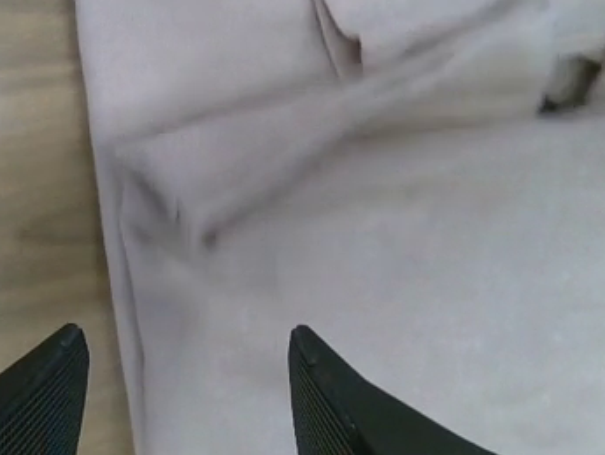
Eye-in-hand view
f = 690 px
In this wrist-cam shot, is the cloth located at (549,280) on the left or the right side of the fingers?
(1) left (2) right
2
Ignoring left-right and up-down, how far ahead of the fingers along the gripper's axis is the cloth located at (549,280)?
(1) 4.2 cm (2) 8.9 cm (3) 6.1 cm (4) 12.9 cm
3
